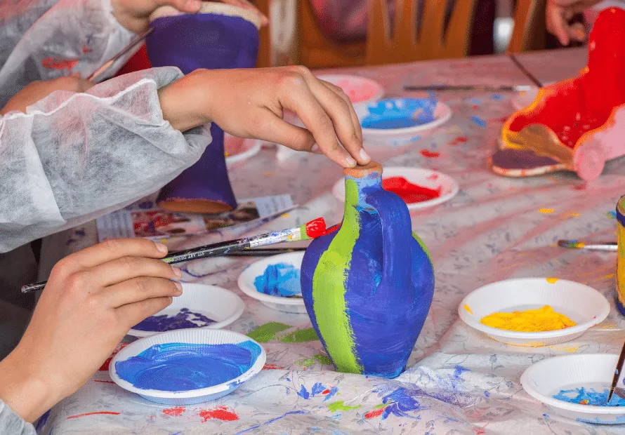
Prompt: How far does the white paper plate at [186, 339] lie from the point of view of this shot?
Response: The camera is 902 mm from the white paper plate at [186, 339].

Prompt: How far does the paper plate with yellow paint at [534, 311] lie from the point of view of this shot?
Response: The camera is 950 mm from the paper plate with yellow paint at [534, 311].

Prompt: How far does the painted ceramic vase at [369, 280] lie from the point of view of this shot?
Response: The camera is 841 mm from the painted ceramic vase at [369, 280].

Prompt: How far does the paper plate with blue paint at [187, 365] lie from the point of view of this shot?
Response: The camera is 877 mm from the paper plate with blue paint at [187, 365].

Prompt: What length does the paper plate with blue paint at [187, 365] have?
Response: My estimate is 119 mm.

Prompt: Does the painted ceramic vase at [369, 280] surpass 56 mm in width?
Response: yes

